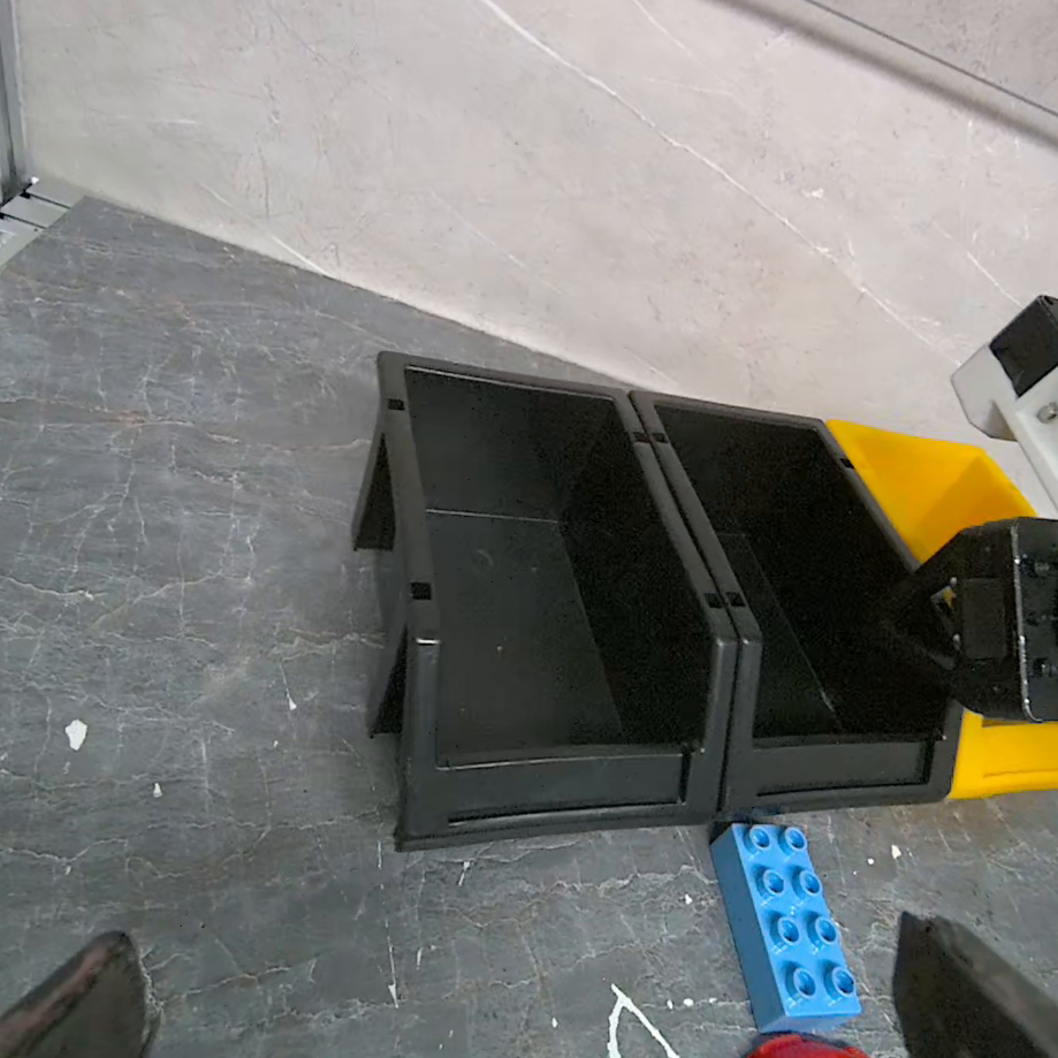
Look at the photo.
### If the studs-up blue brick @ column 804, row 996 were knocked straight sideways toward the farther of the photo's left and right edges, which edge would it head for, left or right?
left

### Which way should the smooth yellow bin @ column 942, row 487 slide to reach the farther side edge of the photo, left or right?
left

